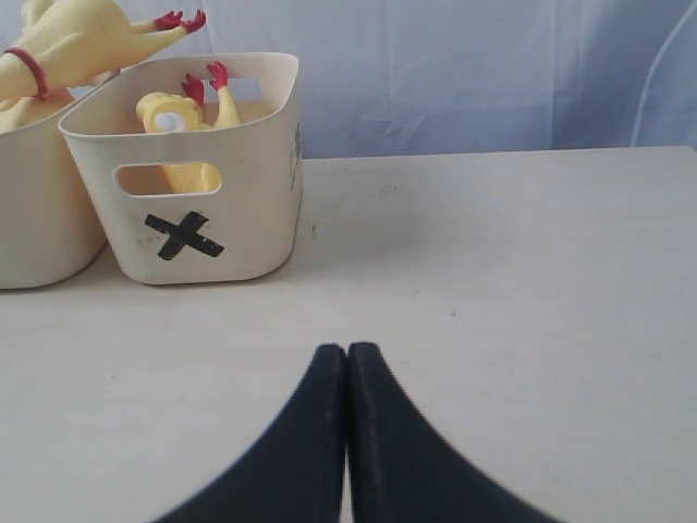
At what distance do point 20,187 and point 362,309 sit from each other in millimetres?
286

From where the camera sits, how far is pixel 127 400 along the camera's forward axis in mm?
363

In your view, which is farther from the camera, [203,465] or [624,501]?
[203,465]

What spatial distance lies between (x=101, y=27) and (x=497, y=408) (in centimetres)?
49.5

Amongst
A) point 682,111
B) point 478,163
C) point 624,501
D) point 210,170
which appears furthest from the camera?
point 682,111

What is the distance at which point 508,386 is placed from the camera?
35.2 cm

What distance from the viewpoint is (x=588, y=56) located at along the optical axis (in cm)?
71.5

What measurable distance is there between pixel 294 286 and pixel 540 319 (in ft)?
0.659

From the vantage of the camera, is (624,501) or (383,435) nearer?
(383,435)

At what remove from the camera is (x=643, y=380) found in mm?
350

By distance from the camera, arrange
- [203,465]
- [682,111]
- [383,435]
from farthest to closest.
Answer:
[682,111], [203,465], [383,435]

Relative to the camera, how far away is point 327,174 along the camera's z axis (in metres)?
0.658

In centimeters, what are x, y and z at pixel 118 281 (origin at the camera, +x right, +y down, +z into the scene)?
(-20.7, 3.9, 48.7)

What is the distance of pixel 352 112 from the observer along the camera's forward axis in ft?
2.566

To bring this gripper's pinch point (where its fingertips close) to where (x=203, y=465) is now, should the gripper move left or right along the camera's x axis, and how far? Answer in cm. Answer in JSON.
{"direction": "left", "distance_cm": 8.4}

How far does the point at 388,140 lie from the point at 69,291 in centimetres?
48.4

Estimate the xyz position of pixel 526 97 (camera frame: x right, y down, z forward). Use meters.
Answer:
(0.249, -0.196, 0.749)

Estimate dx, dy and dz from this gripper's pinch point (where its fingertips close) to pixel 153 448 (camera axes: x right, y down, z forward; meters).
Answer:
(-0.117, 0.096, 0.209)

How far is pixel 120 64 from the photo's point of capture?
0.555 metres

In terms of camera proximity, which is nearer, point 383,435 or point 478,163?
point 383,435

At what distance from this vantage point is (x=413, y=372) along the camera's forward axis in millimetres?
368

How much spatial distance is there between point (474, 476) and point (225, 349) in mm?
352

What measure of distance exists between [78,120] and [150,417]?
0.824ft

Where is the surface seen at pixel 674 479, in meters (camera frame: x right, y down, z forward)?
(0.175, 0.129, 0.289)

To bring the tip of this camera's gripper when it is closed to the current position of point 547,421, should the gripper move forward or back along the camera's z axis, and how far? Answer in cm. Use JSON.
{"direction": "forward", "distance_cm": 20.7}

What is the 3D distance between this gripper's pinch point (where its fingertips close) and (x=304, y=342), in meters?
0.286

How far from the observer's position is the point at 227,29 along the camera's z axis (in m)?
0.737
